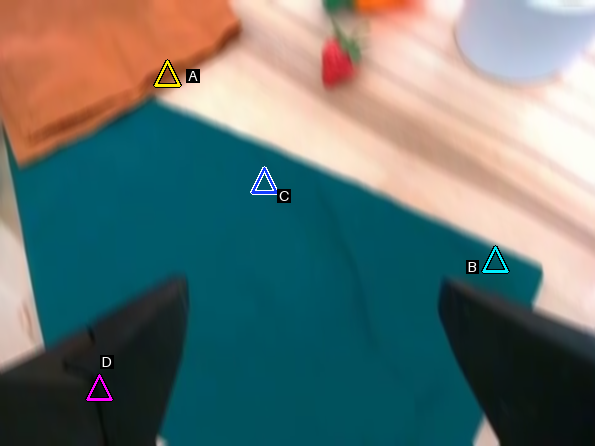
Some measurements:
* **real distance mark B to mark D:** 279 millimetres
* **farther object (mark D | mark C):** mark C
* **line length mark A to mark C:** 138 millimetres
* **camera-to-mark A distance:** 351 millimetres
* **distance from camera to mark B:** 284 millimetres
